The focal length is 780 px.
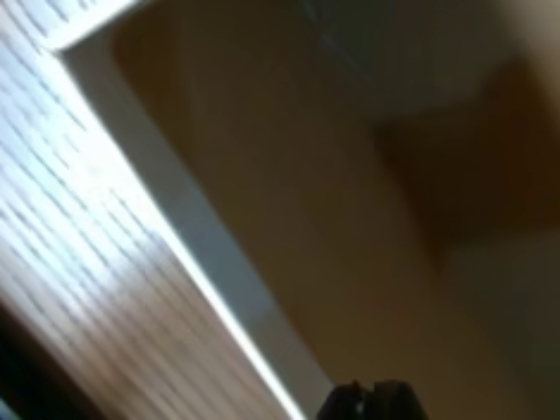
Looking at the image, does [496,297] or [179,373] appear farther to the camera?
[179,373]

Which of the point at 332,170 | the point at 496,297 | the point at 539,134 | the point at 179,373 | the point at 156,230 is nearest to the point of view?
the point at 332,170

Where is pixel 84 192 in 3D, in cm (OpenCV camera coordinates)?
(-5.6, -0.6, 23.5)

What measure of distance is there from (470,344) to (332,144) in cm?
6.8

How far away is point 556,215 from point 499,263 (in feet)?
0.069

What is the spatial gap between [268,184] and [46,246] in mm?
129

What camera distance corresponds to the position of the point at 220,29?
150 millimetres

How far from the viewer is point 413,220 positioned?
203 millimetres

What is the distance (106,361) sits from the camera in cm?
26.3

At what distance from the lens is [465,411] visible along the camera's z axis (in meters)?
0.177

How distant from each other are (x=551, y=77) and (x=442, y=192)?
0.137 feet

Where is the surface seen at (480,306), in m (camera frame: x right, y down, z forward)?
(0.057, 0.027, 0.215)

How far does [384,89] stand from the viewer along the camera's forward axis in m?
0.196

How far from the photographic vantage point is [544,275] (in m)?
0.207

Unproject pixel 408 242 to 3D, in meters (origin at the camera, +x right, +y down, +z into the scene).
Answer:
(0.033, 0.008, 0.192)

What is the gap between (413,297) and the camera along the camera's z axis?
0.179 metres

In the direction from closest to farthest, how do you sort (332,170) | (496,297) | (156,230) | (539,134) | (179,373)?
(332,170)
(539,134)
(496,297)
(156,230)
(179,373)

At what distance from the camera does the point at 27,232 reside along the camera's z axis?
24.8 cm

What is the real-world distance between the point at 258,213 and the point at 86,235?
4.83 inches

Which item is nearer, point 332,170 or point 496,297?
point 332,170

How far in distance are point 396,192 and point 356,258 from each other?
0.149ft

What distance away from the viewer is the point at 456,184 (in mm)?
202
